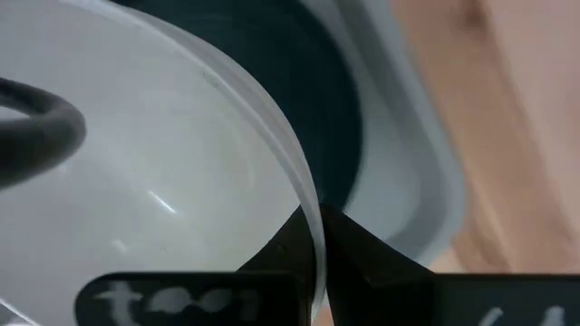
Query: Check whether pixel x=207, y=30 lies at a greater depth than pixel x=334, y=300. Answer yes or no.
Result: Yes
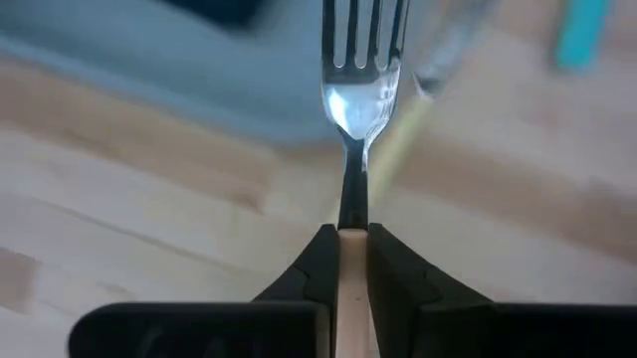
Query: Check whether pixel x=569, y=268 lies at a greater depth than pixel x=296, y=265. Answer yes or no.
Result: Yes
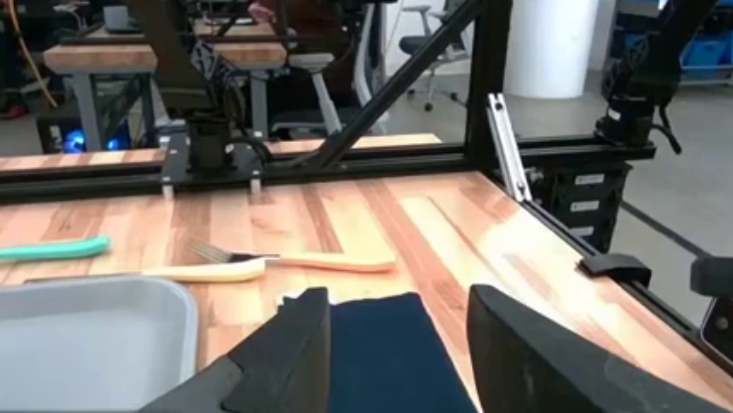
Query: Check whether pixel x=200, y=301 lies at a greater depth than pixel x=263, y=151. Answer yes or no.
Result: No
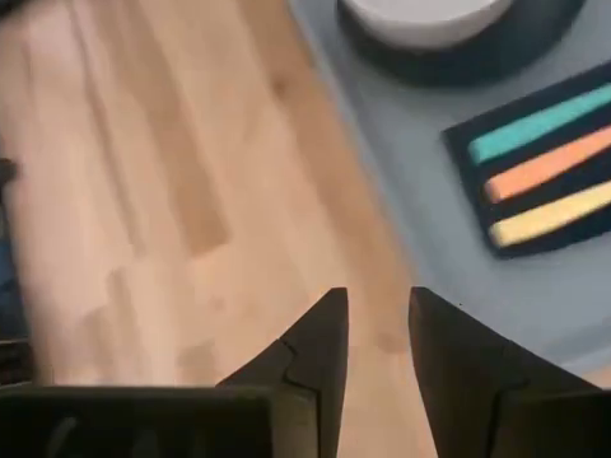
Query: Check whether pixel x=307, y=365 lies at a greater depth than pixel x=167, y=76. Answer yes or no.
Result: No
